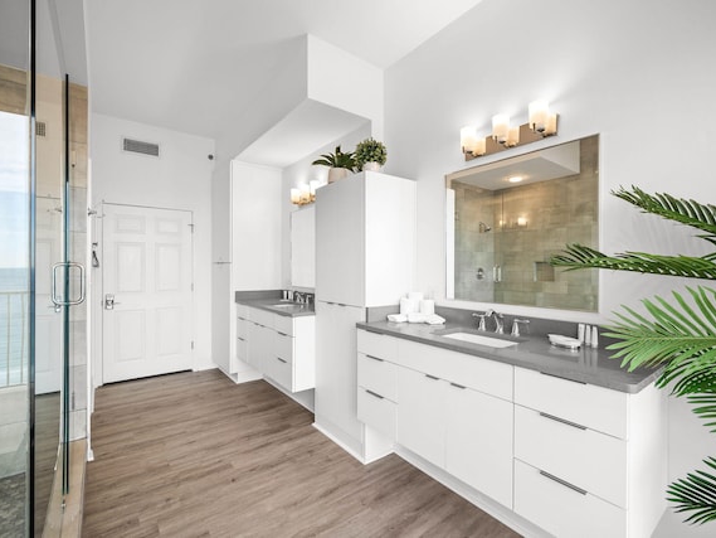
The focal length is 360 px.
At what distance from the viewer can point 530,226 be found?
210 centimetres

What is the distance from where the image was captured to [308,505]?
6.68 feet

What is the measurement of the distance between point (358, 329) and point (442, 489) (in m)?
1.12

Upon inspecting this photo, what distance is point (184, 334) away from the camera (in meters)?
4.66

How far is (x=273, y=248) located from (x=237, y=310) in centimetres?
87

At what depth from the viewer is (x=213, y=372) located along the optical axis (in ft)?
15.3

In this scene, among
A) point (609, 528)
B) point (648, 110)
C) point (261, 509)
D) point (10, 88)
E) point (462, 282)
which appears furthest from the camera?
point (462, 282)

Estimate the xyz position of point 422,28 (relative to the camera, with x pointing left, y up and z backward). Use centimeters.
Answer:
(-46, 173, -258)

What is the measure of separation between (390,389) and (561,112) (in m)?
1.87

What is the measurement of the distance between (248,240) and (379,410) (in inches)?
109

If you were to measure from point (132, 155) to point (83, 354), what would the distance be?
9.03 feet

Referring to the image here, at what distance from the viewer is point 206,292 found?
4835mm

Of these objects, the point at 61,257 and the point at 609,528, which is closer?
the point at 609,528

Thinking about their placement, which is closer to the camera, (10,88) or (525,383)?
(10,88)

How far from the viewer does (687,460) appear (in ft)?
4.98

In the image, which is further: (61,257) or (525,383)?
(61,257)

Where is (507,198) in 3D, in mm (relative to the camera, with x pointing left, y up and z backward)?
(-922, 435, -2215)

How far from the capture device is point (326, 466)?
2.45m

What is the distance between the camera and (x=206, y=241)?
4839 millimetres

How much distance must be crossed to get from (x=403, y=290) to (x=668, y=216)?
1728 millimetres

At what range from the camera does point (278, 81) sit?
3.17 meters

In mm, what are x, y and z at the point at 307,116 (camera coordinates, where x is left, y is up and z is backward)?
(420, 1269, -2998)

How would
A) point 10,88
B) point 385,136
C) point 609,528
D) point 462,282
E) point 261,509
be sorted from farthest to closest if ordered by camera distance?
point 385,136 → point 462,282 → point 261,509 → point 609,528 → point 10,88
